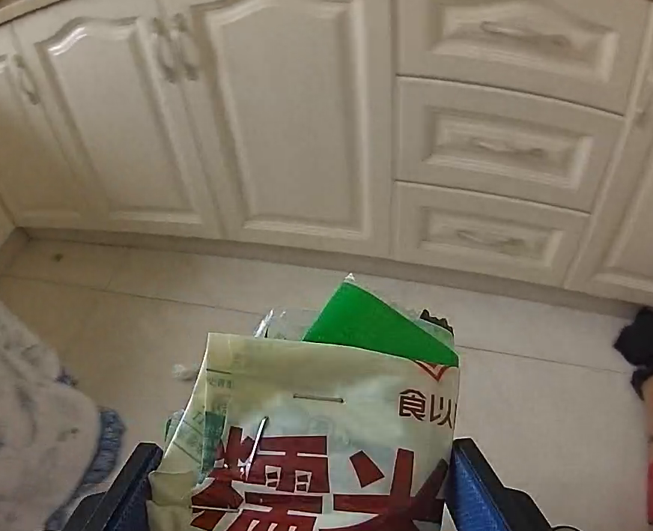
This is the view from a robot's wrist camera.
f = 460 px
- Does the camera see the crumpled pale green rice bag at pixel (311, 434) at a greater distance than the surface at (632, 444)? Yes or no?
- No.
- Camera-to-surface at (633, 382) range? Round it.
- Roughly 81 centimetres.
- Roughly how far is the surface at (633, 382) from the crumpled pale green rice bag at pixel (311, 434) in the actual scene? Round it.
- Roughly 99 centimetres.
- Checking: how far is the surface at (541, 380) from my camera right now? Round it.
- Roughly 85 centimetres.
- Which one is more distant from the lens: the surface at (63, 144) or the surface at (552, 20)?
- The surface at (63, 144).
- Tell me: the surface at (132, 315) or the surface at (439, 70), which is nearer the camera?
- The surface at (439, 70).
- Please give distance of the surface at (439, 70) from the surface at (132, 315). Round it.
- Roughly 84 centimetres.
